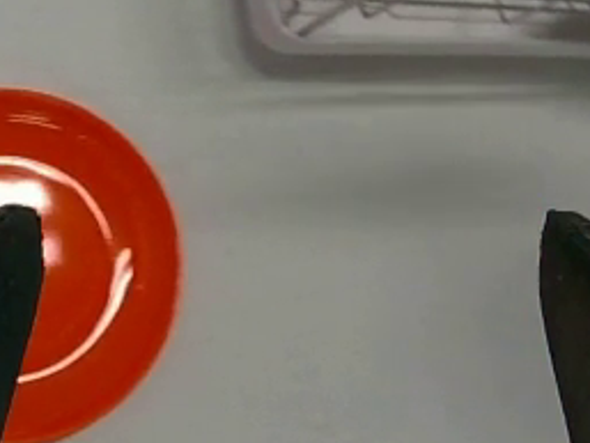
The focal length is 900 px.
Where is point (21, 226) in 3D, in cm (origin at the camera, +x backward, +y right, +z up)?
(-14.4, -4.3, 0.0)

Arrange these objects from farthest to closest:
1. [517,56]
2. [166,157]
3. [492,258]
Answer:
[517,56] > [492,258] > [166,157]

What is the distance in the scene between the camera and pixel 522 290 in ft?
1.837

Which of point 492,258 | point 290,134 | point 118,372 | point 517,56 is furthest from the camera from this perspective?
point 517,56

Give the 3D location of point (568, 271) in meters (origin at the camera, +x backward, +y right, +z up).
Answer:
(-0.131, 0.040, -0.007)

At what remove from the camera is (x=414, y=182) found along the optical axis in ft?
1.742

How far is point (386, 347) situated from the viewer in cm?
49.8

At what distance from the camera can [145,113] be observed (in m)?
0.448

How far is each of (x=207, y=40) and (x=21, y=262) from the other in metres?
0.347

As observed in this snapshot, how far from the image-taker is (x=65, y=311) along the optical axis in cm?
40.1

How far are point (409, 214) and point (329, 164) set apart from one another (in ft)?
0.195

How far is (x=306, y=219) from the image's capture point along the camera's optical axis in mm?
486

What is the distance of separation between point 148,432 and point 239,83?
0.183 metres

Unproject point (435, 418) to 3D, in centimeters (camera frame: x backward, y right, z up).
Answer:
(-50.6, 7.7, -10.7)

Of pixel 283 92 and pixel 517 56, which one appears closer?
pixel 283 92

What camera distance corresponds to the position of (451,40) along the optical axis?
1.706 ft

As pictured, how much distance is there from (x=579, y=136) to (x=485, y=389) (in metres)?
0.198

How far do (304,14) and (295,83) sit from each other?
0.040 metres

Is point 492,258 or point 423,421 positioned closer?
point 423,421

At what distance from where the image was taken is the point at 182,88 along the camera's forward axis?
461 mm

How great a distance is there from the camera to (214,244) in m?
0.455

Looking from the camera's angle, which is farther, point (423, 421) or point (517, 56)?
point (517, 56)

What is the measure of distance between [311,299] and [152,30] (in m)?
0.162
